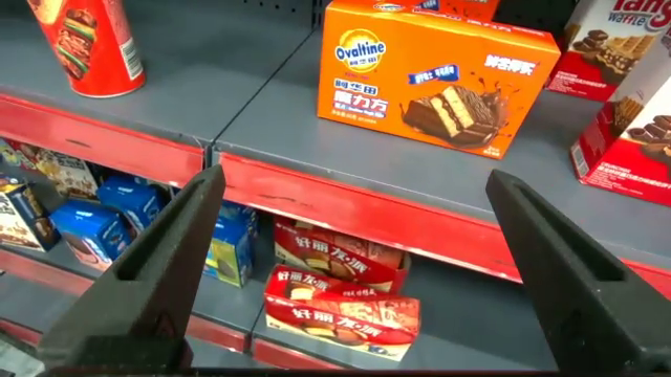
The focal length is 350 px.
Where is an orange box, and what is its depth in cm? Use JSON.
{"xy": [435, 73], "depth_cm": 28.3}
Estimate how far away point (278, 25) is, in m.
0.50
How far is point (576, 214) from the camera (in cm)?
28.7
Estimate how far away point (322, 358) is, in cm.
58.5
